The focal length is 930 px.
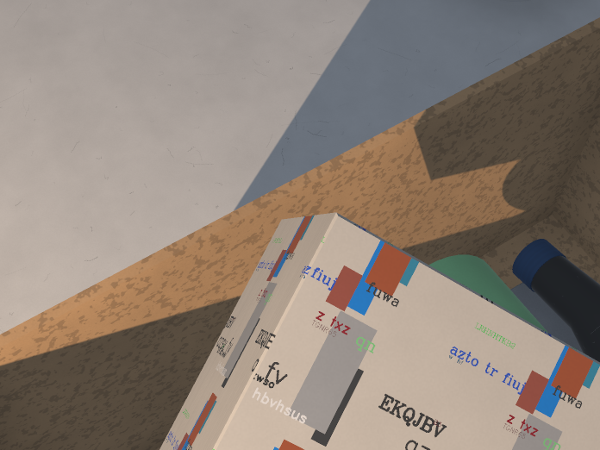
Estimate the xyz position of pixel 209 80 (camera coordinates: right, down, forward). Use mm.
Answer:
(-70, -112, 726)

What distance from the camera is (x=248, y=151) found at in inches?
27.28

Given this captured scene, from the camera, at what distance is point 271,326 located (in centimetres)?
27.4

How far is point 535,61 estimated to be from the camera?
1.491ft

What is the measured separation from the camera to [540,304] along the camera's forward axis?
59.7 cm

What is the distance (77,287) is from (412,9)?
0.351 meters

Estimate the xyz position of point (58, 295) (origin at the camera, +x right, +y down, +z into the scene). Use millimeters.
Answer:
(-164, 48, 633)

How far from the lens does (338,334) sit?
0.891 feet

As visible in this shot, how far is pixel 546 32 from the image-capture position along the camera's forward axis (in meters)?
0.752

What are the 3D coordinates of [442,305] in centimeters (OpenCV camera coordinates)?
(4.3, 2.4, 27.9)

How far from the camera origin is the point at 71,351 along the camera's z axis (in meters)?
0.416

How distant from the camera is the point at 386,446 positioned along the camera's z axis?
0.274 meters

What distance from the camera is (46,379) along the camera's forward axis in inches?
16.66

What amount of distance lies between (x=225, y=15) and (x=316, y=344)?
53.4 centimetres

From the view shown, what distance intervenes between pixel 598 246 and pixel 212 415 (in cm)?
41.6
